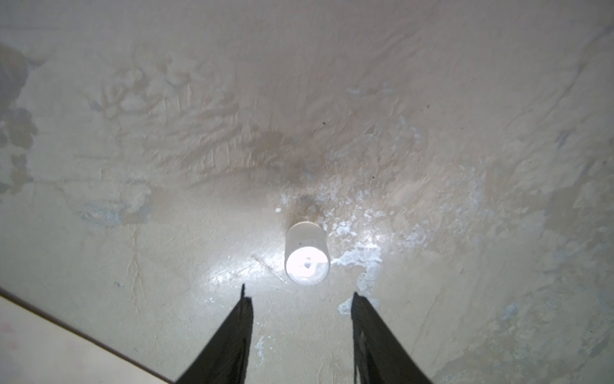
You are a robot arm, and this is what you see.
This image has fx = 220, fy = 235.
1. Can you estimate how far the small translucent cap at pixel (x=305, y=254) is from pixel (x=206, y=355) (millimetres)? Return JSON.
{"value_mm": 59}
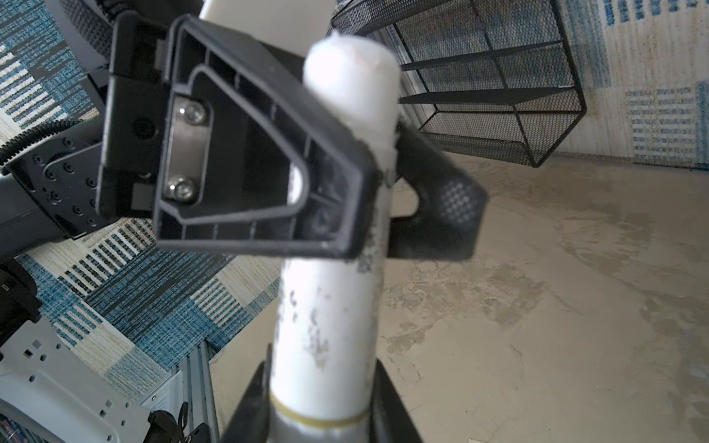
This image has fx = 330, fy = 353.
2. Can you estimate how far pixel (x=181, y=365) is from the white stick at pixel (x=327, y=310) (millimetres)? Return JSON.
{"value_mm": 821}
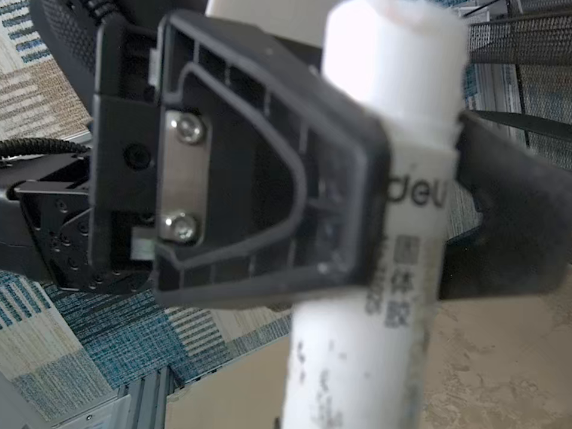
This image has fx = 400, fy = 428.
3. Can you estimate how far the white glue stick at pixel (x=356, y=379) is from pixel (x=146, y=124) (millimetres)? Return JSON.
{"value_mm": 82}
